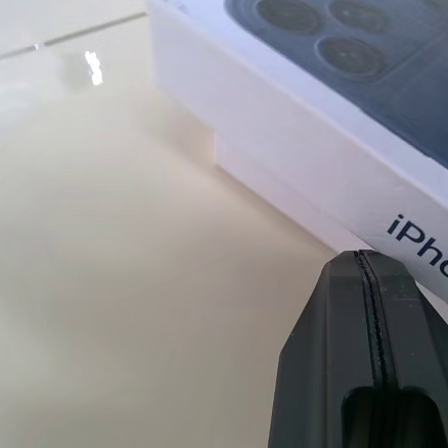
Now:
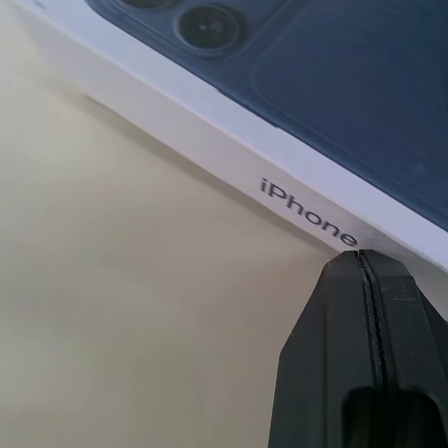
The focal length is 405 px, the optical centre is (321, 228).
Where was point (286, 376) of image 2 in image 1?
on the gripper
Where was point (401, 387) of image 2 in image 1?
on the gripper
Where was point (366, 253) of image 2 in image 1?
on the gripper
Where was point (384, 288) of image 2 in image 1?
on the gripper
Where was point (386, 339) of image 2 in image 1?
on the gripper
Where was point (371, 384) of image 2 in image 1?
on the gripper
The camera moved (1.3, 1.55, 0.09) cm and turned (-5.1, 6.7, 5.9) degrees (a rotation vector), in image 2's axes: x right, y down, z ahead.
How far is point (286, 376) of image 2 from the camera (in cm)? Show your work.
Same point in image 1: it moves with the camera, so can't triangulate
Depth by eye ≈ 6.2 cm
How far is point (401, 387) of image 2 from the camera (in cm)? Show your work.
Same point in image 1: it moves with the camera, so can't triangulate
Depth by eye ≈ 5.7 cm
